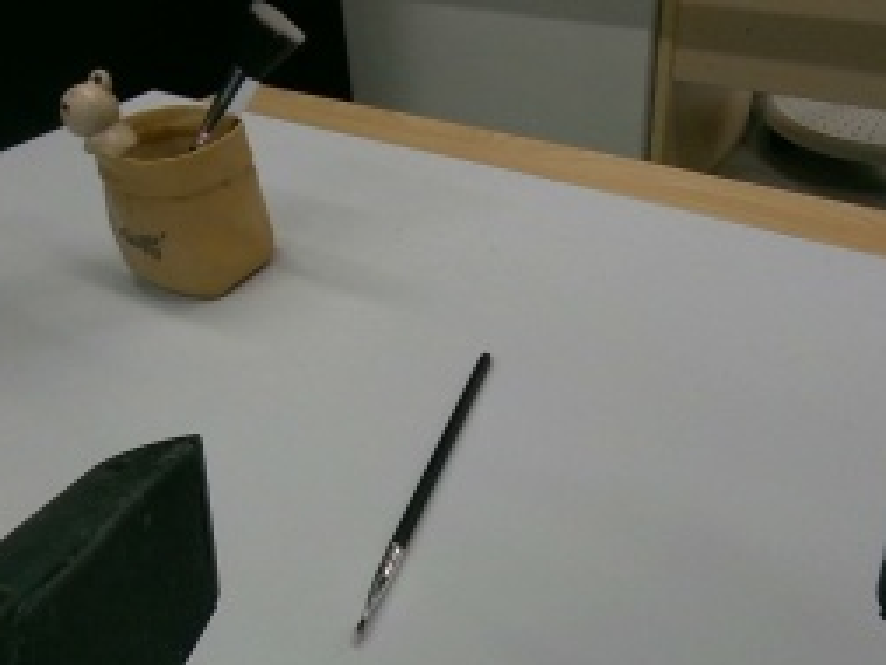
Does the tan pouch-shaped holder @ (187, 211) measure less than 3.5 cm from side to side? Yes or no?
No.
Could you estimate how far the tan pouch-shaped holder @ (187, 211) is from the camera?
36.8 cm.
